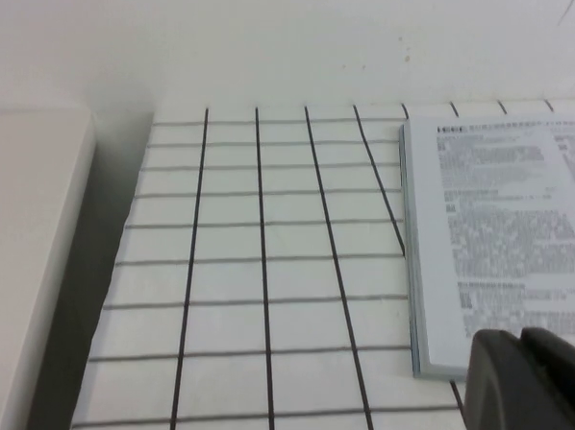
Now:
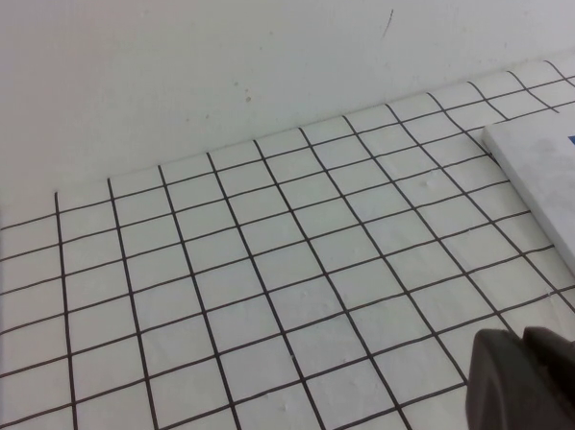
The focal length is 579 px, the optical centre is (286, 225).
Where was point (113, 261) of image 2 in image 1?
[249, 168]
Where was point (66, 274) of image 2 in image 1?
[205, 168]
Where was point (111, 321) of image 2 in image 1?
[238, 210]
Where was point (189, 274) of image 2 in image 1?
[319, 192]
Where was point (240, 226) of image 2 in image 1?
[376, 166]
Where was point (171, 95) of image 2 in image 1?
[338, 36]
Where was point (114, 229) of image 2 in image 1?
[255, 146]
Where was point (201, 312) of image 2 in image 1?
[326, 222]
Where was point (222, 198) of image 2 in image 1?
[362, 142]
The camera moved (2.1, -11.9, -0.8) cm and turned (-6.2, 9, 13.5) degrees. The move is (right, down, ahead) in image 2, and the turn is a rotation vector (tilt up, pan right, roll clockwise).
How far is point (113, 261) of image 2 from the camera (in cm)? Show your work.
In image 1: (249, 168)
Lens distortion: small
Corrected for the turn = (249, 168) rotated by (6.2, -9, -13.5) degrees = (135, 124)
Shift in y = 124 - 261 = -137 px
Pixels from centre = 124 - 225 = -101 px
Depth = (focal length · move down - pixels from centre · move ahead) / shift = (579 · (-11.9) - (-101) · (-0.8)) / (-137) = (-6890.1 - 80.8) / (-137) = -6970.9 / (-137) = 50.9 cm
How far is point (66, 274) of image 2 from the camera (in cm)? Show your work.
In image 1: (205, 168)
Lens distortion: small
Corrected for the turn = (205, 168) rotated by (6.2, -9, -13.5) degrees = (89, 134)
Shift in y = 134 - 274 = -140 px
Pixels from centre = 134 - 225 = -91 px
Depth = (focal length · move down - pixels from centre · move ahead) / shift = (579 · (-11.9) - (-91) · (-0.8)) / (-140) = (-6890.1 - 72.8) / (-140) = -6962.9 / (-140) = 49.7 cm
